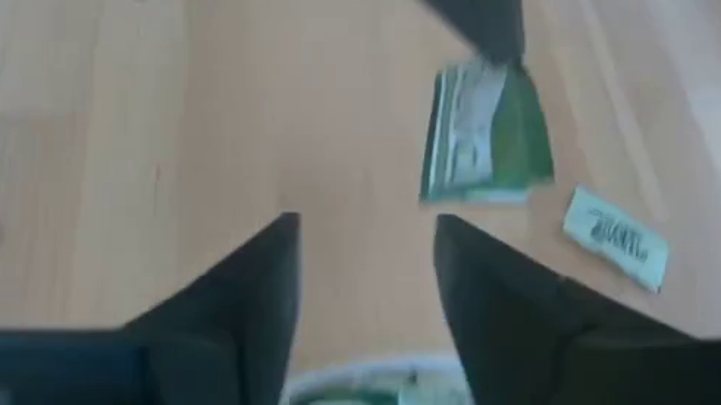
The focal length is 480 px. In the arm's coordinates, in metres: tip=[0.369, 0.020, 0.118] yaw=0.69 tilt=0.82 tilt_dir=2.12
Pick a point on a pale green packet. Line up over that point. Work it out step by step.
Pale green packet: at (604, 229)
Where the gripper would land: (303, 322)
Offset right in the picture: about 0.173 m
Offset up in the picture: about 0.056 m
Picture right, in the arm's axes = (cos(yaw), sin(yaw)) = (cos(0.69), sin(0.69)) = (0.771, 0.637)
Picture up, in the arm's axes = (-sin(yaw), cos(yaw)) = (-0.637, 0.771)
Move = offset right * picture right + offset up * picture up = 0.173 * (0.771, 0.637) + 0.056 * (-0.637, 0.771) = (0.098, 0.153) m
Target = tip + move = (0.369, 0.020) + (0.098, 0.153) = (0.467, 0.173) m
Distance to move = sqrt(0.098^2 + 0.153^2) = 0.182 m
Lined up before the move (within 0.02 m)? 0.182 >= 0.02, so no
